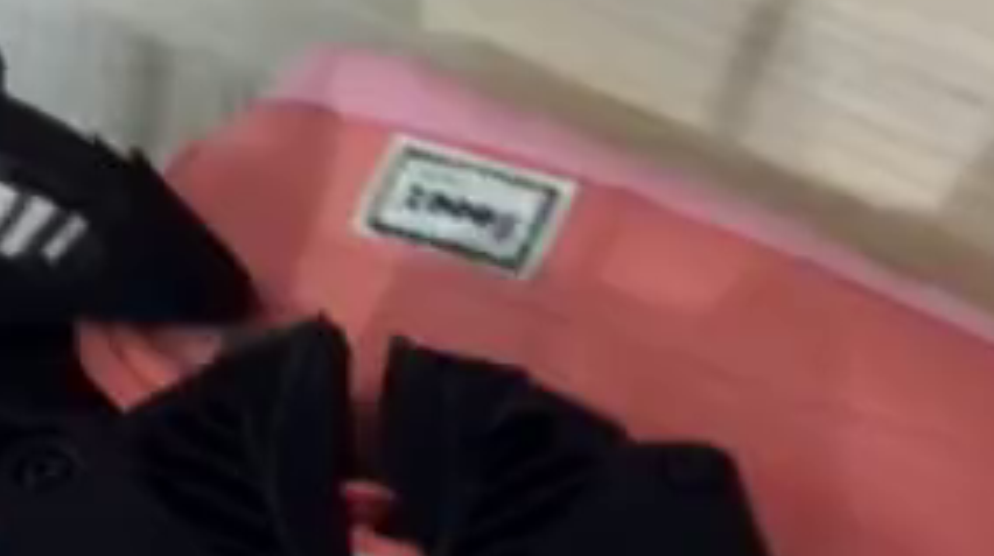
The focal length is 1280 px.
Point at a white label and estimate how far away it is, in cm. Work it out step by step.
Position in the image: (460, 204)
Edges: (377, 179), (555, 231)
Span in pixels = sqrt((555 - 377)**2 + (231 - 179)**2) = 185 px
Physical span ~ 3.4 cm
Depth = focal length * physical span / span in pixels = 1280 * 3.4 / 185 = 23.5 cm
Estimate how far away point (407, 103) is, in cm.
23.8
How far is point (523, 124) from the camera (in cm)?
23.4
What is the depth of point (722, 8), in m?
0.24
